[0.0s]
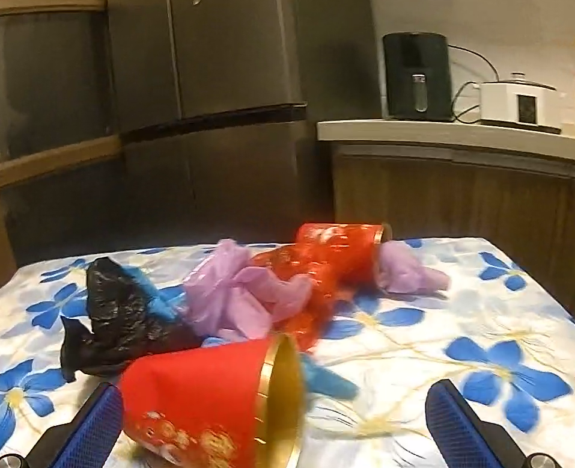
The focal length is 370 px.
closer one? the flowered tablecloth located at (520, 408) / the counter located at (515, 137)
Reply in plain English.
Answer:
The flowered tablecloth, I think.
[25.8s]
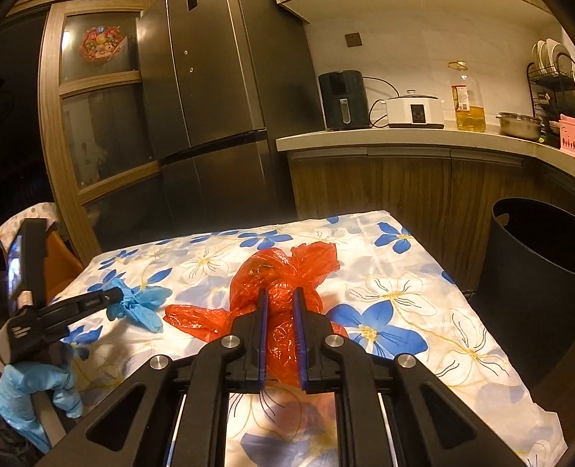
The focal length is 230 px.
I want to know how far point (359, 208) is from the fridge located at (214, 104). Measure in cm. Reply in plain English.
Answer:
Best guess: 68.2 cm.
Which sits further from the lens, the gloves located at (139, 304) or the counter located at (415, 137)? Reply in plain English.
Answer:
The counter is deeper.
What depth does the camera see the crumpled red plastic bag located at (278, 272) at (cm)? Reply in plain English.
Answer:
Looks like 15.0 cm.
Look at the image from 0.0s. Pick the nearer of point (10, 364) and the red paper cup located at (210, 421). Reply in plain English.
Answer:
The red paper cup located at (210, 421) is closer to the camera.
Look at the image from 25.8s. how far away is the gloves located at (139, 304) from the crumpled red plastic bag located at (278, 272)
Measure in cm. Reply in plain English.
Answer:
Somewhere around 21.0 cm.
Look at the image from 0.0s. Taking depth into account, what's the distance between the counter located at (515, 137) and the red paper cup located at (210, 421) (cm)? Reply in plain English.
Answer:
They're about 82.5 cm apart.
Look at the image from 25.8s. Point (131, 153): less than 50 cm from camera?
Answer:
no
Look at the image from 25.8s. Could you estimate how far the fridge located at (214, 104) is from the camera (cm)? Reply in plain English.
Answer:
Somewhere near 77.3 cm.
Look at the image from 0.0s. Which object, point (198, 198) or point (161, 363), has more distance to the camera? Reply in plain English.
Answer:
My answer is point (198, 198).
